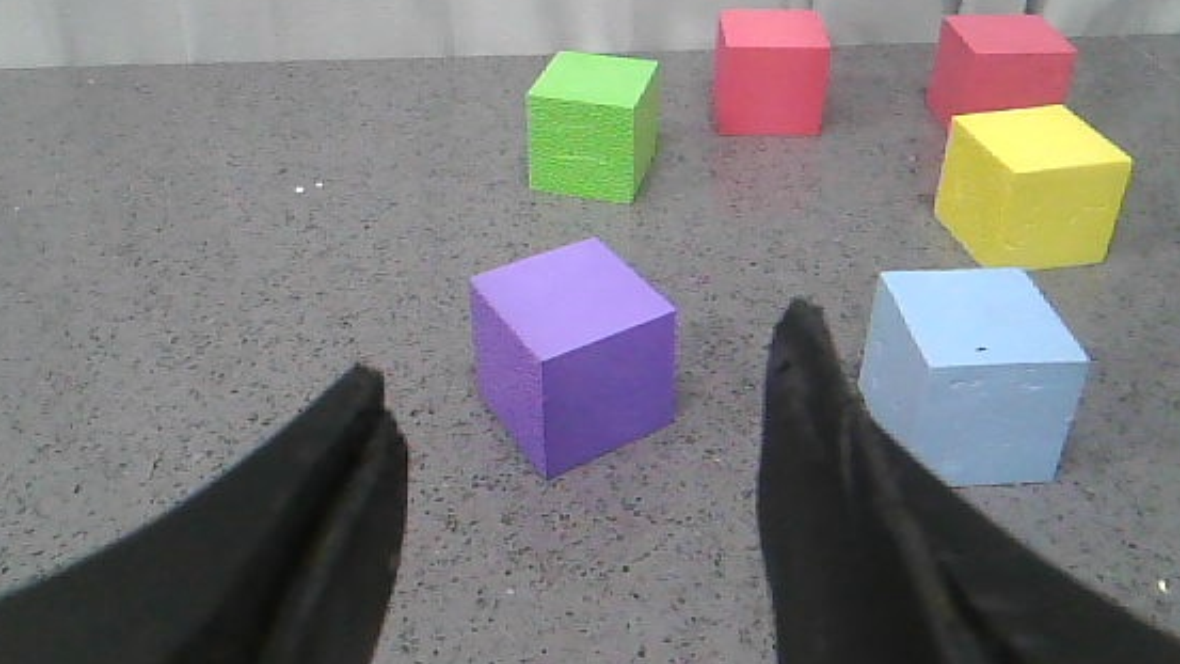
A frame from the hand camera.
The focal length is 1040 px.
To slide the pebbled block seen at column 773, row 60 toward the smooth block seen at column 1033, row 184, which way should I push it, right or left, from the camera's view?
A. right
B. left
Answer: A
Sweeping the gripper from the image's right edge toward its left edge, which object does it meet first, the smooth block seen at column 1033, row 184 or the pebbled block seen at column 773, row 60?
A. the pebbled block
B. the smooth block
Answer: B
